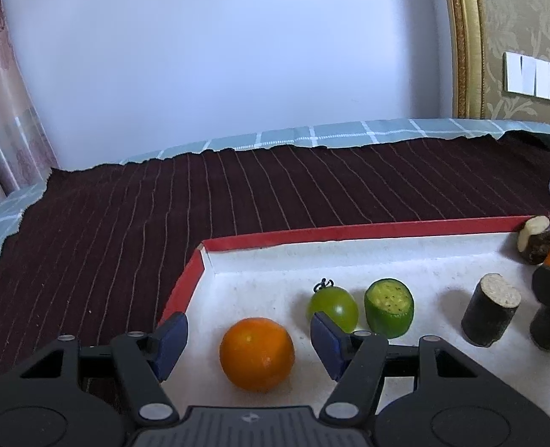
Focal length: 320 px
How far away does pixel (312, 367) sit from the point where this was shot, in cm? Approx. 17.7 centimetres
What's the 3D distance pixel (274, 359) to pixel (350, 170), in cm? Approx. 26.4 centimetres
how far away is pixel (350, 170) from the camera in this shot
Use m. Approx. 0.367 metres
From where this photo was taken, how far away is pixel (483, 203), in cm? Approx. 28.5 centimetres
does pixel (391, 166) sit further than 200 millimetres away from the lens Yes
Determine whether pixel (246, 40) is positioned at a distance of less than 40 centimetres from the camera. No
